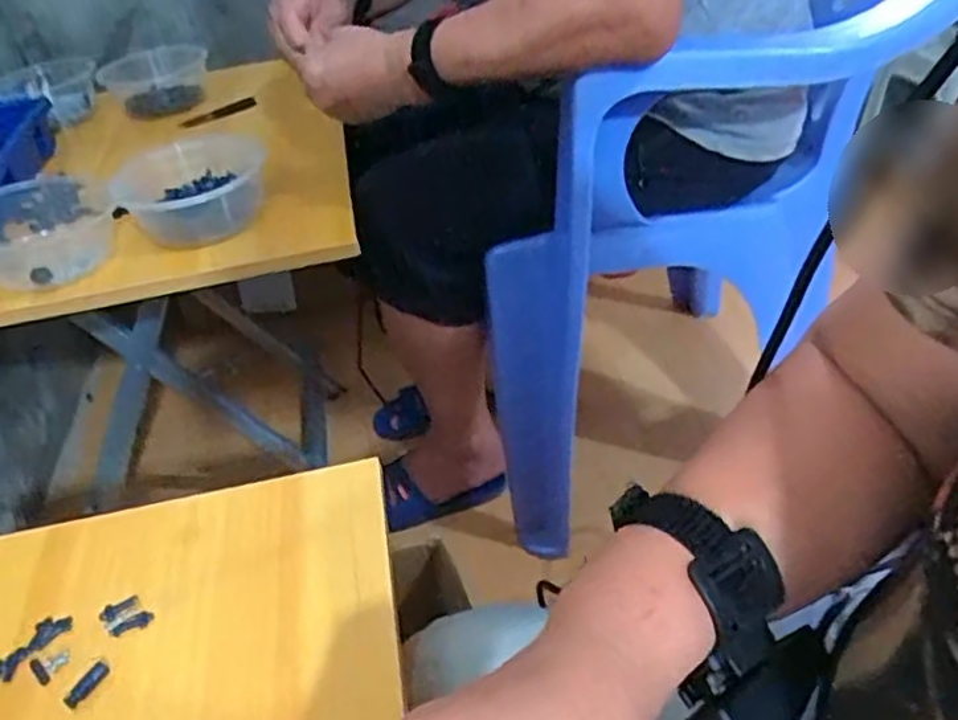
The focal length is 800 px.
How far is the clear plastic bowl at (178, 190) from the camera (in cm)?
74.8
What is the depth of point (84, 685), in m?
0.386
